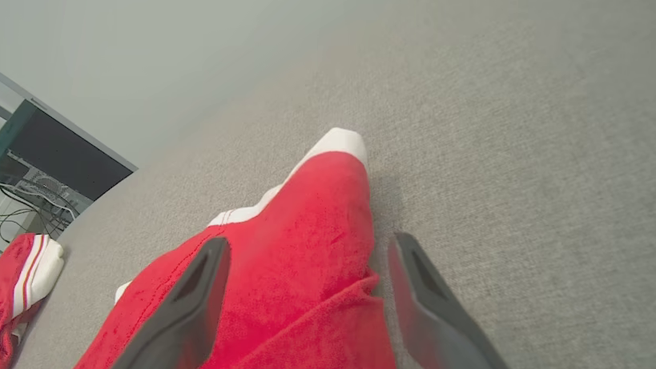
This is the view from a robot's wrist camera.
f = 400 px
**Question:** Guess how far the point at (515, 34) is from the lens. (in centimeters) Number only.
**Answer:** 21.0

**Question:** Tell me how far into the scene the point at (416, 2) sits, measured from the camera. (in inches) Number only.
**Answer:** 11.8

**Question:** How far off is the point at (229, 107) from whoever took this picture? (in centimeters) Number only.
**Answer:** 42.5

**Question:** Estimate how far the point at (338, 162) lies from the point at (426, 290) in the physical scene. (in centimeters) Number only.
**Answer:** 9.0

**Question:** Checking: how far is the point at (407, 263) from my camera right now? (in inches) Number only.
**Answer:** 3.7

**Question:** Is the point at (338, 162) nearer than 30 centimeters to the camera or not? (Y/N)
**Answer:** Y.

